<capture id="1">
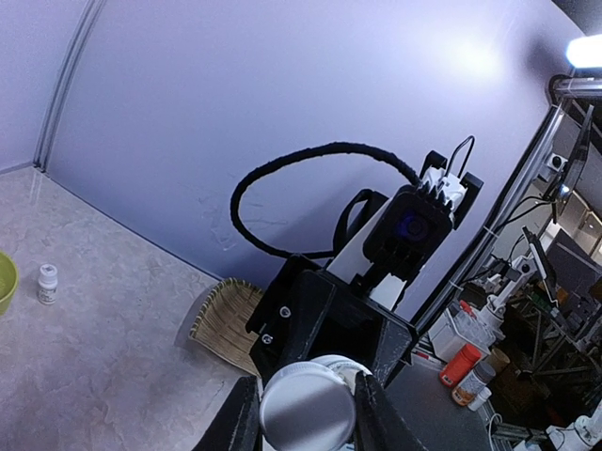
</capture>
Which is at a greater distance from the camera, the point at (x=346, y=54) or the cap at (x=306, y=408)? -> The point at (x=346, y=54)
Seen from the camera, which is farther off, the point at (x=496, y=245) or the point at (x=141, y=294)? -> The point at (x=496, y=245)
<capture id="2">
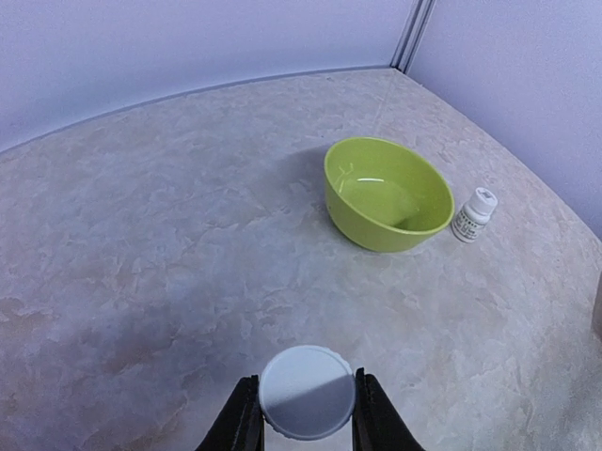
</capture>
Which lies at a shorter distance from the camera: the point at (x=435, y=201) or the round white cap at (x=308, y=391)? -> The round white cap at (x=308, y=391)
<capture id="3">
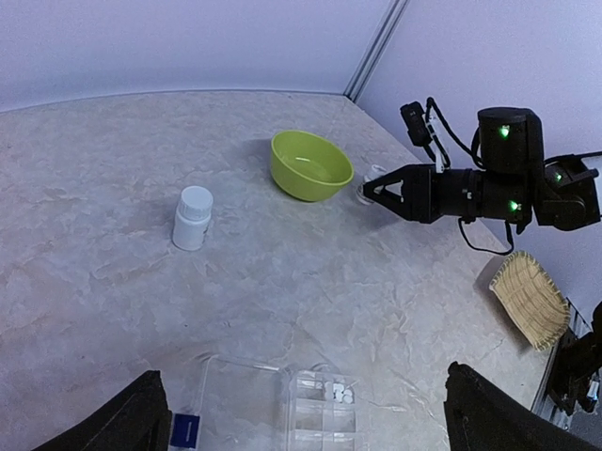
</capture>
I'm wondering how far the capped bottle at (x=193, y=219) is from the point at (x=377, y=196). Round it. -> 0.24 meters
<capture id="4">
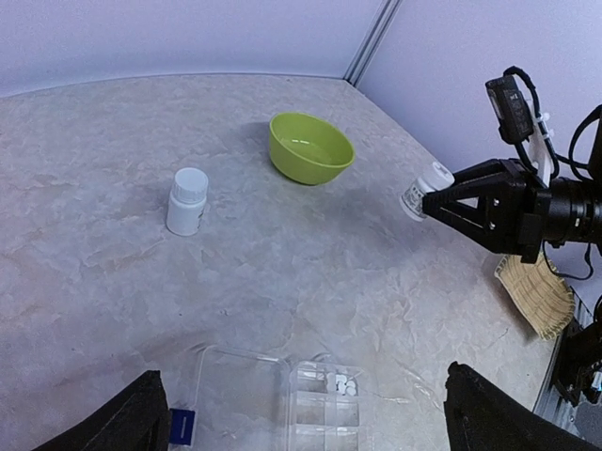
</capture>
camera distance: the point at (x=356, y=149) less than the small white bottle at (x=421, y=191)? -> No
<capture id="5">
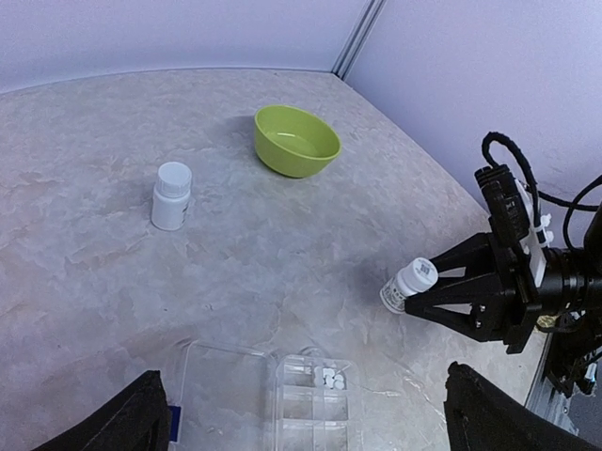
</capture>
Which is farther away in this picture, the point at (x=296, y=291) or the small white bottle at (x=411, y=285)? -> The point at (x=296, y=291)
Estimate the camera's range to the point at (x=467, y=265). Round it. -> 0.26 meters
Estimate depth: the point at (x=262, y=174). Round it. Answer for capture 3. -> 0.43 meters
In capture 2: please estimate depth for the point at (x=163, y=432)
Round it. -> 0.15 meters
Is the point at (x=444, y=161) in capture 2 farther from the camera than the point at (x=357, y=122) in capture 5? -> No
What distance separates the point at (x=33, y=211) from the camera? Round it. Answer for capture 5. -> 0.24 meters
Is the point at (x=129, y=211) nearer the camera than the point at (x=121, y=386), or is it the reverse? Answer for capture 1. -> The point at (x=121, y=386)
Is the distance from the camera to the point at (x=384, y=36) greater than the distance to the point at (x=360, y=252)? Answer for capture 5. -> Yes
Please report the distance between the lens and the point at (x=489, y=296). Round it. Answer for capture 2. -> 0.26 meters
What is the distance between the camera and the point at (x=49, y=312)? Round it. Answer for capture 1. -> 0.35 meters
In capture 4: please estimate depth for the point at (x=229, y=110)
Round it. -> 0.47 meters
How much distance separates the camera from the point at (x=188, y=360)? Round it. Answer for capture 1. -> 0.43 meters
